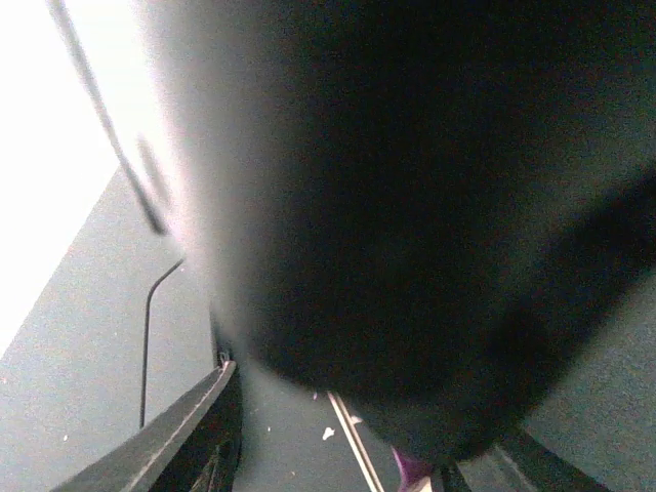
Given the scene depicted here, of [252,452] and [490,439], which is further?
[252,452]

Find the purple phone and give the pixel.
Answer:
[411,474]

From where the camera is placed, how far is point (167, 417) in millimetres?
67

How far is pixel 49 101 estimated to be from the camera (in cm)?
44.7

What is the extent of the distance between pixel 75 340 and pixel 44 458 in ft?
0.33

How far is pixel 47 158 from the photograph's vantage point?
46.8cm

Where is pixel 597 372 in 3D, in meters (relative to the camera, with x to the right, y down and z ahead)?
(0.081, 0.037, 0.121)

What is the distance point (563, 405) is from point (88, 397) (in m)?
0.34

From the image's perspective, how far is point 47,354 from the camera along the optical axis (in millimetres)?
423

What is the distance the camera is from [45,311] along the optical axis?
480 mm

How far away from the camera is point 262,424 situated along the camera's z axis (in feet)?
0.65

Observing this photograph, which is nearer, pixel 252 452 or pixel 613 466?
pixel 613 466

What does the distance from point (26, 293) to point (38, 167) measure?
6.64 inches

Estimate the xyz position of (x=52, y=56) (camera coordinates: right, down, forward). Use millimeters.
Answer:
(-299, -208, 432)

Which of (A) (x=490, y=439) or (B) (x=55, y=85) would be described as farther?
(B) (x=55, y=85)

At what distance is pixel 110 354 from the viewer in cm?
33.0

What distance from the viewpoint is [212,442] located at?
7.6 centimetres

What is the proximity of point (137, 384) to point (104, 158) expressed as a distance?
0.34m
